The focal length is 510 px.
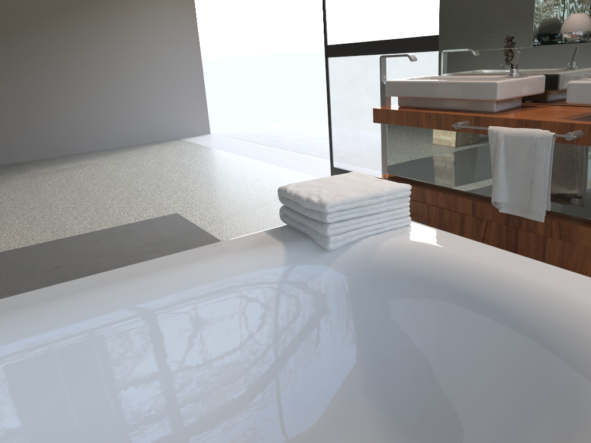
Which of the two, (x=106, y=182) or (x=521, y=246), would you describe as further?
(x=106, y=182)

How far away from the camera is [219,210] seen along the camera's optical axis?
145 inches

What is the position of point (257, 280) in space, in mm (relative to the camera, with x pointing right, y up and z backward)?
(-107, -177, -1423)

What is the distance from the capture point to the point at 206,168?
5.17 meters

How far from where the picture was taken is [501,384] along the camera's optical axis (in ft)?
3.75

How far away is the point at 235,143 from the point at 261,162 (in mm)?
1431

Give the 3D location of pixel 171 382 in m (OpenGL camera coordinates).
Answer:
(-0.31, -0.42, -1.28)

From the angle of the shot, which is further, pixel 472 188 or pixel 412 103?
pixel 412 103

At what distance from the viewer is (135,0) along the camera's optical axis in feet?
21.8

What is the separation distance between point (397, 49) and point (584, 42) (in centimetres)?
130

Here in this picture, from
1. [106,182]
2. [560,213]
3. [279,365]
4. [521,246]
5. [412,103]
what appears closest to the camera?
[279,365]

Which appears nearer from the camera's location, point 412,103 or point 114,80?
point 412,103

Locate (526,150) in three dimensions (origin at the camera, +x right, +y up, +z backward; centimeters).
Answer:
(92, 27, -205)

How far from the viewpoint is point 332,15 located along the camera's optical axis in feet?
21.2

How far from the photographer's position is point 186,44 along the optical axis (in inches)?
280

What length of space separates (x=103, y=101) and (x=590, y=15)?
5802 millimetres

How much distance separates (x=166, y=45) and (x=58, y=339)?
6467mm

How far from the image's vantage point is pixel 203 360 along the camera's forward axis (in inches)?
52.3

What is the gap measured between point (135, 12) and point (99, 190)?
322 cm

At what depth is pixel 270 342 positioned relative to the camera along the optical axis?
141cm

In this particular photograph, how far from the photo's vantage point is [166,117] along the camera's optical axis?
7183 millimetres

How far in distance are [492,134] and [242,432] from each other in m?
1.58

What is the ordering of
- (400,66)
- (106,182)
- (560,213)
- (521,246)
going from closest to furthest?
1. (560,213)
2. (521,246)
3. (106,182)
4. (400,66)
